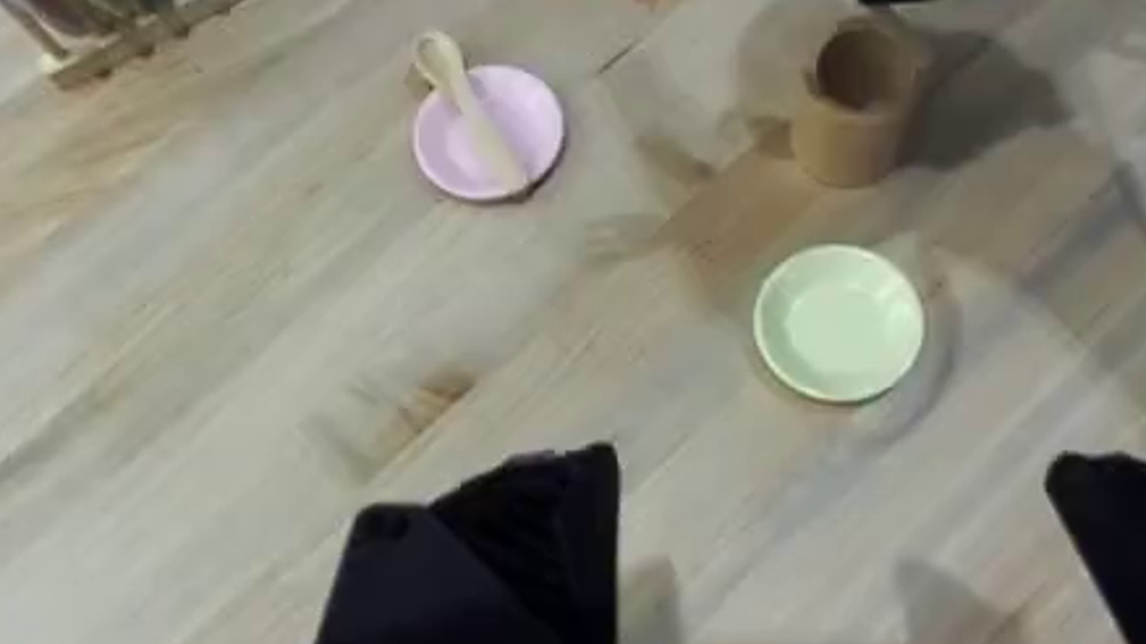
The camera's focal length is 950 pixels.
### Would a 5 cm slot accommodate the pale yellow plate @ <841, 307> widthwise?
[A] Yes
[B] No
[B] No

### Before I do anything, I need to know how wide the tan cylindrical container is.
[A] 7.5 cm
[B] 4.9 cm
[B] 4.9 cm

